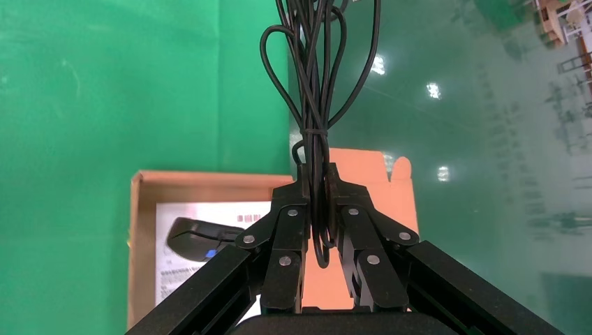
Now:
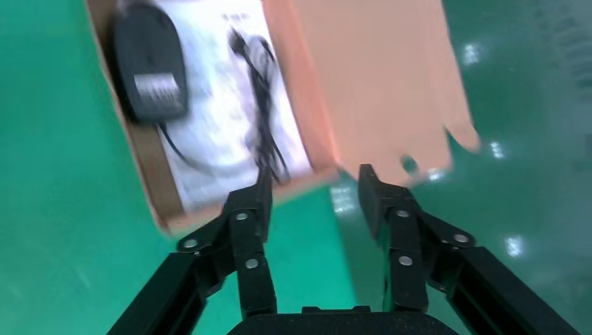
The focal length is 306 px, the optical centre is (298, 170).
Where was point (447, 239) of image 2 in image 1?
on the gripper
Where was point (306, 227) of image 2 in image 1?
out of view
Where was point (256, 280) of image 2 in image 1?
on the gripper
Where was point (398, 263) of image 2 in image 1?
on the gripper
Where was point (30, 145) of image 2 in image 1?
out of view
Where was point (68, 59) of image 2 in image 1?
[85, 292]
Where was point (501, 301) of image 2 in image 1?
on the gripper
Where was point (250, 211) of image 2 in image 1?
on the gripper
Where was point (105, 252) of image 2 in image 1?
out of view
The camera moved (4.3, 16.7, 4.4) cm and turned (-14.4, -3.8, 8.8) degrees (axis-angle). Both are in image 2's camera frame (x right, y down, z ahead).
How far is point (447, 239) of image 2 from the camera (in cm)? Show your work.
In image 1: it moves with the camera, so can't triangulate
Depth by eye ≈ 10.7 cm
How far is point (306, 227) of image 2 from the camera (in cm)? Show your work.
In image 1: out of view, so can't triangulate
Depth by eye ≈ 37.6 cm
